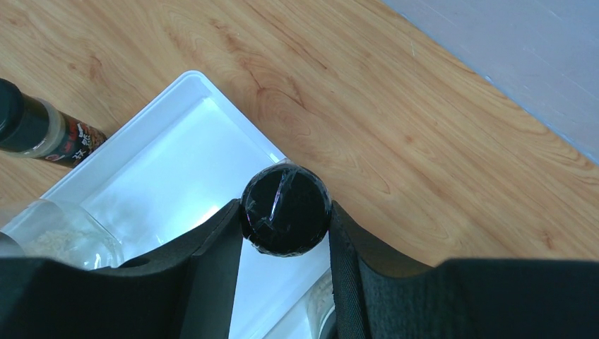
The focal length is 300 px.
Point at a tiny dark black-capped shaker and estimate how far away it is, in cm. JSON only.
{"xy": [285, 198], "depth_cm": 13.2}
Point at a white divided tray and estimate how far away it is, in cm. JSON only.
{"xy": [175, 165], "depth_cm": 26.5}
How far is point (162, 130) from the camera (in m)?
0.27
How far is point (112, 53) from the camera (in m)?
0.29
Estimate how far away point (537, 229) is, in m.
0.27
